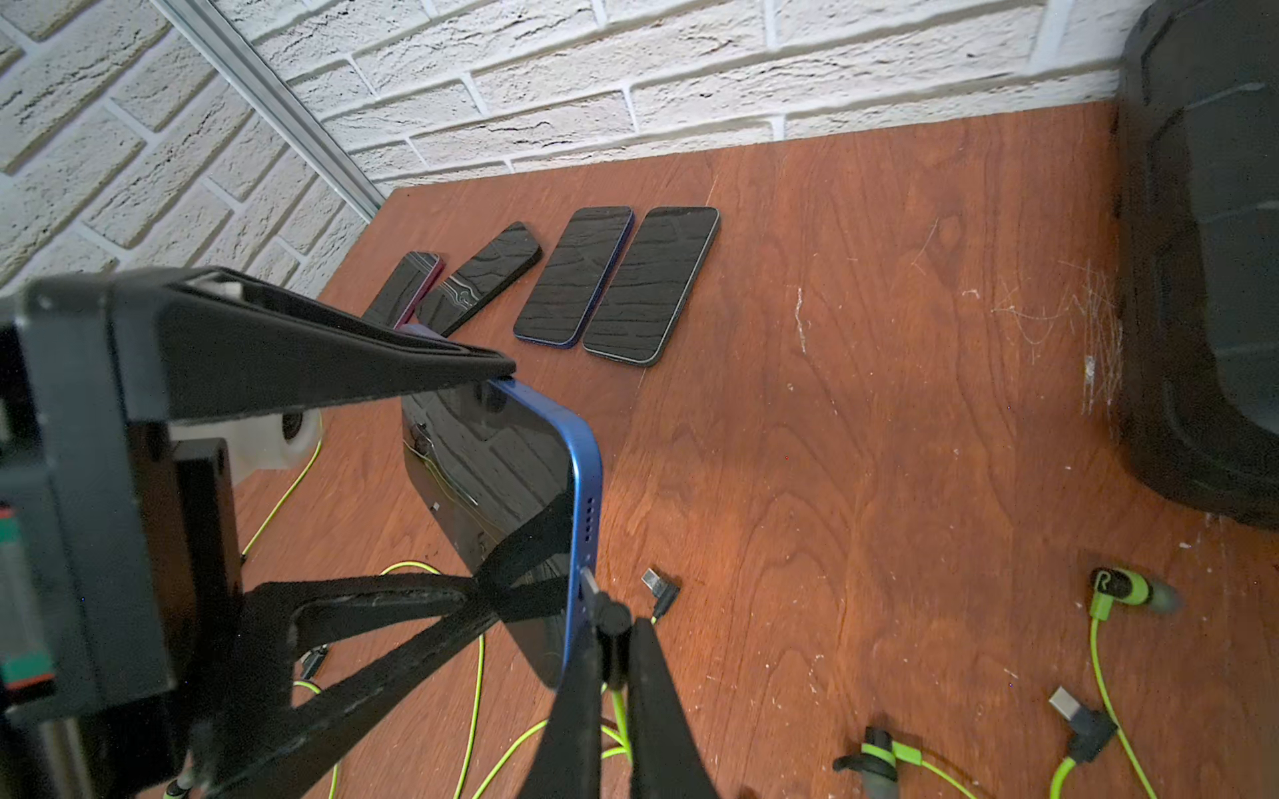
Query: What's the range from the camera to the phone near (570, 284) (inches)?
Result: 15.8 in
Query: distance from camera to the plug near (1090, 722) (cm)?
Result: 16.6 cm
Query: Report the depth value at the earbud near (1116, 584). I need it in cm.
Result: 17.7 cm
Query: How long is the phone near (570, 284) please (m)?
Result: 0.147 m
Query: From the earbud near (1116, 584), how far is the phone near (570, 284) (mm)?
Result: 364 mm
